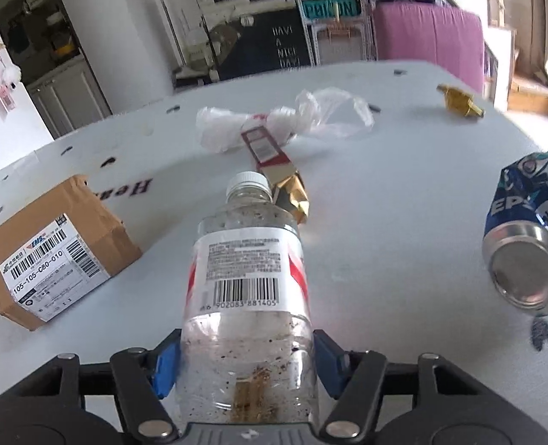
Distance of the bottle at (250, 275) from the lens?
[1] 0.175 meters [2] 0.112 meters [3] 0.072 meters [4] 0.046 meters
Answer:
[2] 0.112 meters
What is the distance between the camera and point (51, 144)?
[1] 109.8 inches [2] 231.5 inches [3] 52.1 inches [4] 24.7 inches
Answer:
[4] 24.7 inches
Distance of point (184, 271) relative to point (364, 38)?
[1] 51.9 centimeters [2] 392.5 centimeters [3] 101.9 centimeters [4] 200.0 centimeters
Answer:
[4] 200.0 centimeters
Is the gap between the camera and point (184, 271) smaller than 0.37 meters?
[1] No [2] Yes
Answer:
[2] Yes
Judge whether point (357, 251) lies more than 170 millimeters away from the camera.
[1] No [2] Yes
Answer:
[2] Yes
